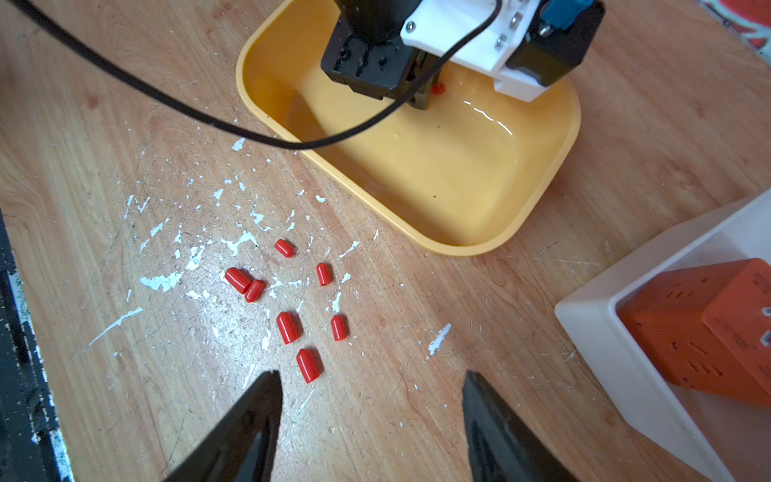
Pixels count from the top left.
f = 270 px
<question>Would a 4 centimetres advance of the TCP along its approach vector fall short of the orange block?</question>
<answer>Yes.</answer>
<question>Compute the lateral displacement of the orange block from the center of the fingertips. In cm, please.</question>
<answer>right: 18.9</answer>
